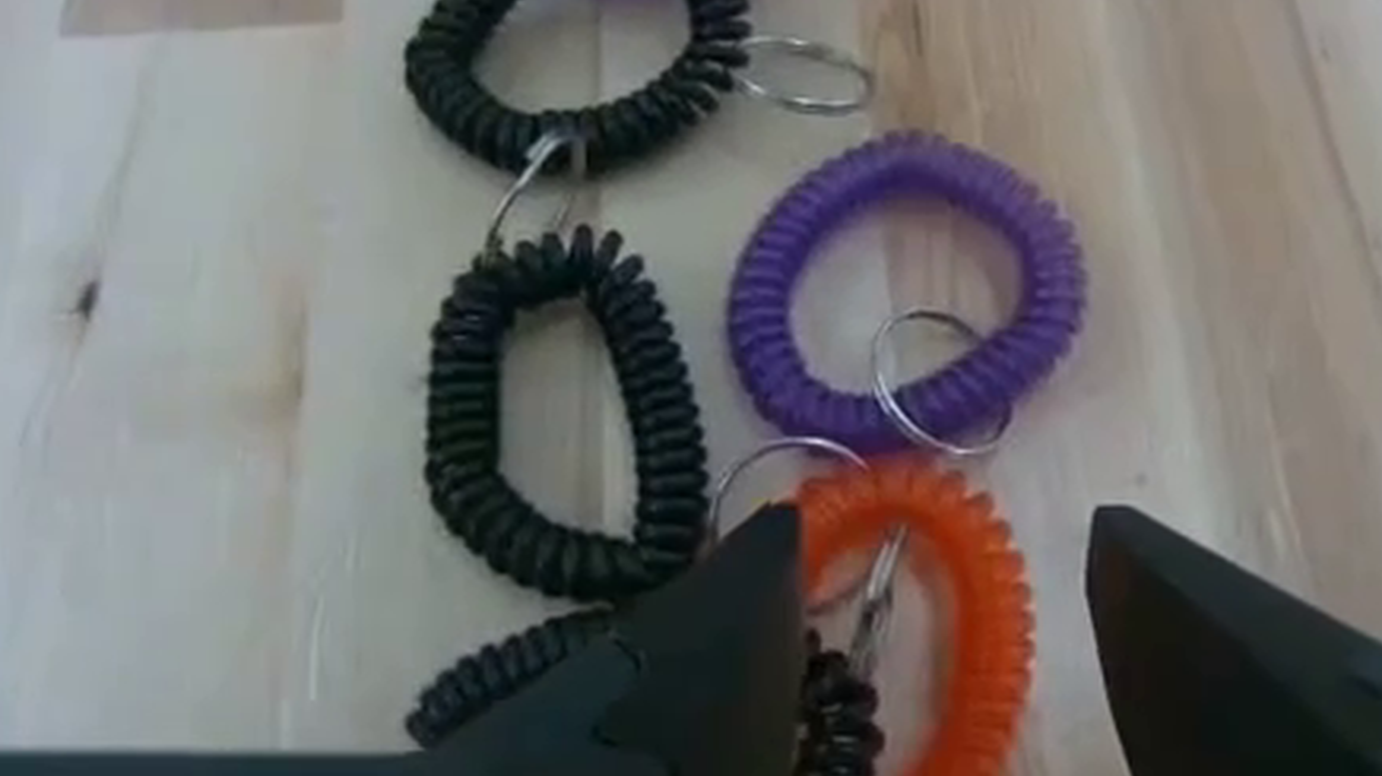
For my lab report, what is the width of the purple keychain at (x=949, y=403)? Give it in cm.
4.7 cm.
